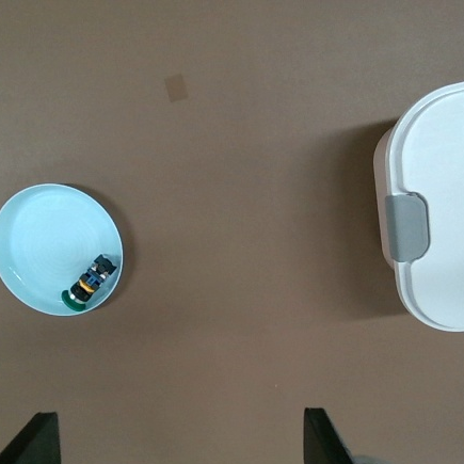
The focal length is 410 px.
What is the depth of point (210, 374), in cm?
61.0
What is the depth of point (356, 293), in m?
0.563
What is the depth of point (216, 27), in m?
0.496
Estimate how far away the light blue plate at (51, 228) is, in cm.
57.7
